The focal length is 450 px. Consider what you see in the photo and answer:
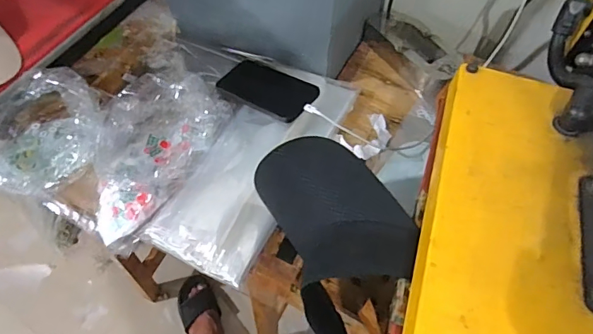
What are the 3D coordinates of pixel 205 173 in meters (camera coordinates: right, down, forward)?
(-0.126, 0.009, 0.622)

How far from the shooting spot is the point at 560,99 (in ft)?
1.72

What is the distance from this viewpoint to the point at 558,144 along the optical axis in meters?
0.48

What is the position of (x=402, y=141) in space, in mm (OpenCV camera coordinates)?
(157, -38, 697)

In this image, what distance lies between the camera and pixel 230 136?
65.9 centimetres

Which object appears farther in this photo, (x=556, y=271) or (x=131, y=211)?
(x=131, y=211)

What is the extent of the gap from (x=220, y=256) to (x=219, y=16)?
410 mm

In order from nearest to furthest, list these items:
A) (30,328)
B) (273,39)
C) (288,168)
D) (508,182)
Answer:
1. (508,182)
2. (288,168)
3. (273,39)
4. (30,328)

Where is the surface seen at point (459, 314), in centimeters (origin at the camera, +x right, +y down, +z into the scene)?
(12.6, 11.5, 37.1)

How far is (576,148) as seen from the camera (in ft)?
1.59

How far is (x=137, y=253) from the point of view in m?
1.16

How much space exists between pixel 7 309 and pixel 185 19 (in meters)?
1.05

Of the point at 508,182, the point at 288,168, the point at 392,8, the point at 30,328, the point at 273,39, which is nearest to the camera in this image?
the point at 508,182

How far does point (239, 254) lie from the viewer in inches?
22.29

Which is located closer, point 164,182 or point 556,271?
point 556,271

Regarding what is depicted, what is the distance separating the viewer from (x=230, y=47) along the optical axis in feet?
2.53

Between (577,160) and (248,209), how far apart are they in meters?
0.37

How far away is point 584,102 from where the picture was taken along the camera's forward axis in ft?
1.58

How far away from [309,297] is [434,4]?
0.57 metres

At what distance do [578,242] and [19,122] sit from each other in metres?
0.72

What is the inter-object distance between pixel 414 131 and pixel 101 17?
537 mm

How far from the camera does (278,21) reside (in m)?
0.69

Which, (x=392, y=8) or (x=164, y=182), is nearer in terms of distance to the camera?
(x=164, y=182)
